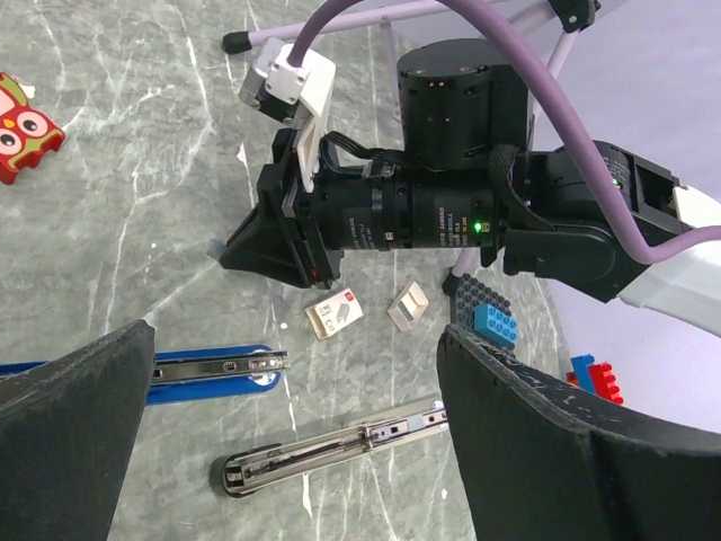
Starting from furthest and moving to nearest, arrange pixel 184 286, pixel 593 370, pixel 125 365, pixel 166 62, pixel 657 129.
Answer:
pixel 657 129
pixel 593 370
pixel 166 62
pixel 184 286
pixel 125 365

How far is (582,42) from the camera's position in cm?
87.2

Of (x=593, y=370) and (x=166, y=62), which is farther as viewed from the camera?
(x=593, y=370)

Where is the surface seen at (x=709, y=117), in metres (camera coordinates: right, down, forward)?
(0.503, -0.221, 0.751)

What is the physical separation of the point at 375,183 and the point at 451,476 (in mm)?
351

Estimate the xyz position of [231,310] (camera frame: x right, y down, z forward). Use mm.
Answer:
(-104, 32, 383)

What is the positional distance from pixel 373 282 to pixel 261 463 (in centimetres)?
24.4

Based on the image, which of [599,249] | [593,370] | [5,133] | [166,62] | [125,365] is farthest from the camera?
[593,370]

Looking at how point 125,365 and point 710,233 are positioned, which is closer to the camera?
point 125,365

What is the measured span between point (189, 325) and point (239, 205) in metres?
0.123

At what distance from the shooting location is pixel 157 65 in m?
0.407

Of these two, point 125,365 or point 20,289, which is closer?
point 125,365

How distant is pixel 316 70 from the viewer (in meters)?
0.274

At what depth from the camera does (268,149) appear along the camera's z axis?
1.551 feet

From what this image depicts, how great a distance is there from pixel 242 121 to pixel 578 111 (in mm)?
650

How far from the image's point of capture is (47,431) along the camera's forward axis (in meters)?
0.084

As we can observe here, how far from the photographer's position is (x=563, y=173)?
28.0cm

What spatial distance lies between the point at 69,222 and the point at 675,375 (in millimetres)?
825

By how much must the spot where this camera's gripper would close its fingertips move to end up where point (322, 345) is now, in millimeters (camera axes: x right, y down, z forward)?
(-15, 50, 294)

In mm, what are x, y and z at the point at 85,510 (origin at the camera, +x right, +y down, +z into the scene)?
(-59, 52, 99)

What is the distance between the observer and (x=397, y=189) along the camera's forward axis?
29.8 cm

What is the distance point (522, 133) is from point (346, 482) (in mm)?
307

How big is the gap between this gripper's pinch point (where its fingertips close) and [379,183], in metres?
0.172

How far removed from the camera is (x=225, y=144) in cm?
43.5

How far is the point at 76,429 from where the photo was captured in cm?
9.4

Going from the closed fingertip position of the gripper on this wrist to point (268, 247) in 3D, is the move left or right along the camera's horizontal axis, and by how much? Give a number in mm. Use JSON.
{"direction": "left", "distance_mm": 47}

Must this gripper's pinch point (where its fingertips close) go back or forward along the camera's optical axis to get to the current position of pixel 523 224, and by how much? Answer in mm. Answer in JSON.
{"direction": "forward", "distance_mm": 123}
